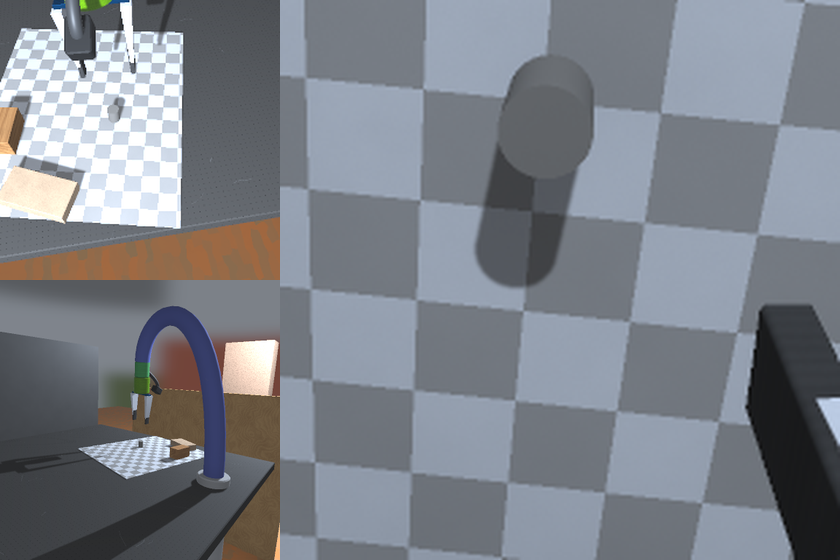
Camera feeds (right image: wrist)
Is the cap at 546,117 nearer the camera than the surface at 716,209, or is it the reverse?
the cap at 546,117
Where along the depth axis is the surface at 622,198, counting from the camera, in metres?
Depth: 0.236 m.
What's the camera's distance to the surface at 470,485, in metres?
About 0.275 m from the camera.
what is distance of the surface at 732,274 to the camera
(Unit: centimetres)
Estimated at 24.4 cm.
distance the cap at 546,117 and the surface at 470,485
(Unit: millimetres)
That's roughly 118 mm.
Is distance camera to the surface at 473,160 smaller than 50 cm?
yes
